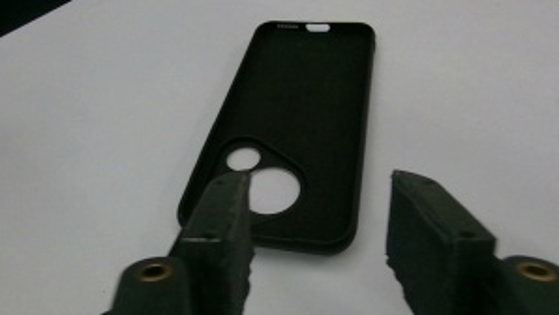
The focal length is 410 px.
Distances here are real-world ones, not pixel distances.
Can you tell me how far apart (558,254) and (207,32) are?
0.248m

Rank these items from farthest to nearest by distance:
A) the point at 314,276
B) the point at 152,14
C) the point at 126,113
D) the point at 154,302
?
1. the point at 152,14
2. the point at 126,113
3. the point at 314,276
4. the point at 154,302

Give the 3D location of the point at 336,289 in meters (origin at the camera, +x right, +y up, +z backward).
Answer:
(0.023, -0.053, -0.159)

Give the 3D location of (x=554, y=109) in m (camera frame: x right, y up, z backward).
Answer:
(0.142, 0.025, -0.209)

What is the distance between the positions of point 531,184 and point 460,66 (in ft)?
0.291

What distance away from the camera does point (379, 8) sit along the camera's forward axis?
0.291 meters

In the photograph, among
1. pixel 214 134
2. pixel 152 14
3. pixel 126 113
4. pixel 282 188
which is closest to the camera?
pixel 282 188

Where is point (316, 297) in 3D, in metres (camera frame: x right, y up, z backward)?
(0.014, -0.055, -0.158)

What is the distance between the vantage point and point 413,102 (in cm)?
22.5

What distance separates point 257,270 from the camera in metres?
0.169

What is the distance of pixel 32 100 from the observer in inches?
10.55

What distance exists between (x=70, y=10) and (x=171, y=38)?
0.112 meters

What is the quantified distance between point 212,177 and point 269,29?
127 millimetres

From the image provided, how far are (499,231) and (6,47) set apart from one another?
0.353 meters

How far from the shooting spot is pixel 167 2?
333 millimetres

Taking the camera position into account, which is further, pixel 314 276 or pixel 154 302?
pixel 314 276

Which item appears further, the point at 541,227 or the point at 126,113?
the point at 126,113

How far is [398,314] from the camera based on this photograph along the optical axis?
0.150 metres

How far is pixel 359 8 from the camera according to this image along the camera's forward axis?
0.294 meters

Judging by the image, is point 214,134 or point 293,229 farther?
point 214,134

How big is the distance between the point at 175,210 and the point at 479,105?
0.547ft

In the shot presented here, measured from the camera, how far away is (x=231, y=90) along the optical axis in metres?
0.241

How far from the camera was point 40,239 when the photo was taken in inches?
7.61
